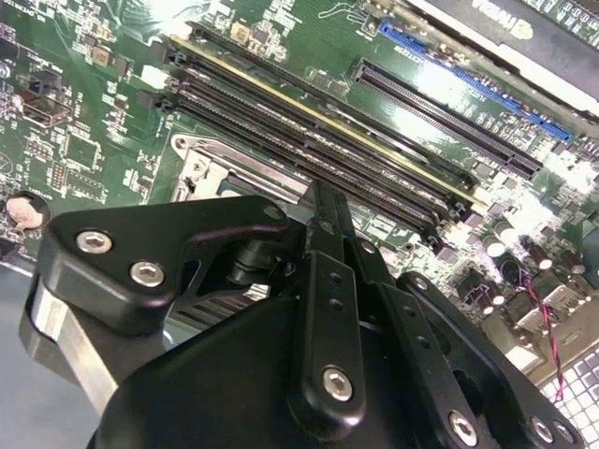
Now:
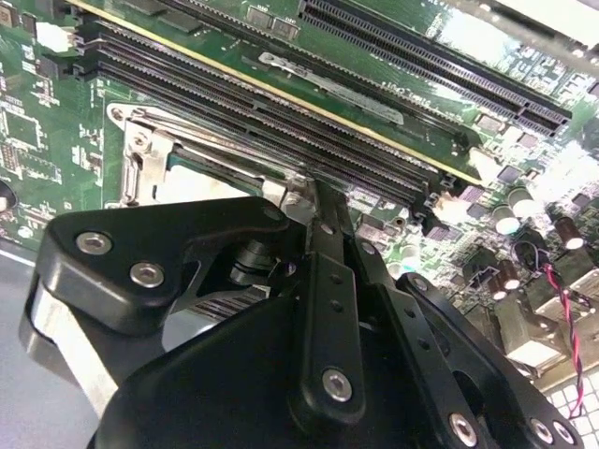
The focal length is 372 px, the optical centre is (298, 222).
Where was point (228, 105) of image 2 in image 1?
[283, 142]
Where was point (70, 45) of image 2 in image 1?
[166, 84]
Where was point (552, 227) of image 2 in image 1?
[526, 253]
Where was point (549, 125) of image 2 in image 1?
[528, 171]
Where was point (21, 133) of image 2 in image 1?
[79, 155]
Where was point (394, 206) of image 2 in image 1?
[406, 233]
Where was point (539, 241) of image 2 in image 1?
[519, 263]
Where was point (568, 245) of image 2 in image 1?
[541, 266]
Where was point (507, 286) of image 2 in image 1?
[495, 302]
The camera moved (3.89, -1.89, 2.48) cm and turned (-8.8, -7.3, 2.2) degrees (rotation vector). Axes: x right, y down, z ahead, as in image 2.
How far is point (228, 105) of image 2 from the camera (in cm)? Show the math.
Match in image 1: (283, 142)
Lens distortion: small
Without the rotation = (283, 142) rotated by (8.8, 7.3, -2.2) degrees = (327, 79)
Disparity in x = 327 - 228 = 99 px
Pixels from centre = 327 - 298 = 29 px
Depth = (focal length · move right - pixels from centre · move ahead) / disparity = (372 · 3.89 - 29 · 2.48) / 99 = (1447.08 - 71.92) / 99 = 1375.16 / 99 = 13.9 cm
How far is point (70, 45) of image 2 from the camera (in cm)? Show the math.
Match in image 1: (166, 84)
Lens distortion: small
Without the rotation = (166, 84) rotated by (8.8, 7.3, -2.2) degrees = (204, 26)
Disparity in x = 204 - 70 = 134 px
Pixels from centre = 204 - 298 = -94 px
Depth = (focal length · move right - pixels from centre · move ahead) / disparity = (372 · 3.89 - (-94) · 2.48) / 134 = (1447.08 - (-233.12)) / 134 = 1680.2 / 134 = 12.5 cm
